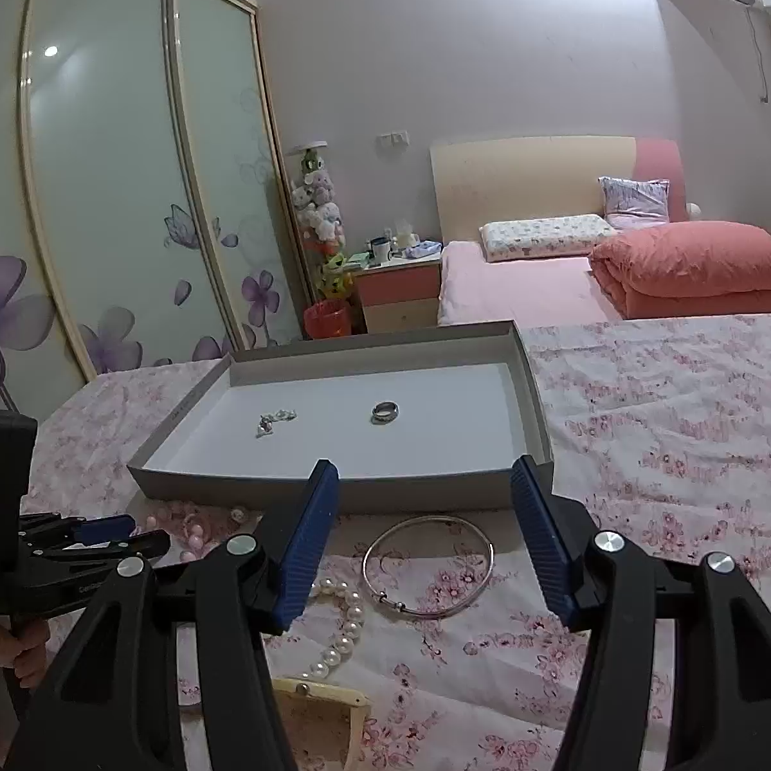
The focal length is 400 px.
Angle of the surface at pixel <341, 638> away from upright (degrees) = 90 deg
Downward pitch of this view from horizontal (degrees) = 30 deg
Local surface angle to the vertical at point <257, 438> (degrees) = 88 deg
